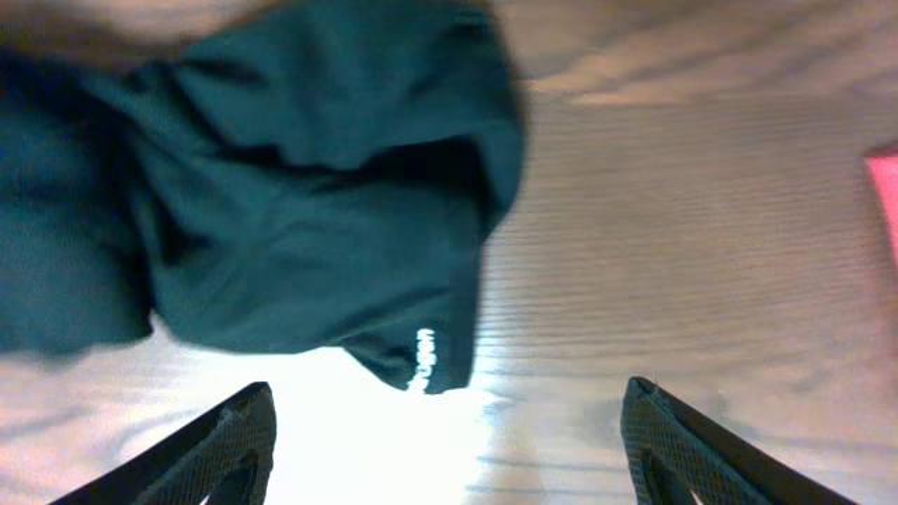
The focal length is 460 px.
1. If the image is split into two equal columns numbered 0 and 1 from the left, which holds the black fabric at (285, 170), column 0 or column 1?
column 0
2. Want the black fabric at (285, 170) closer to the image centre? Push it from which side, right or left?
left
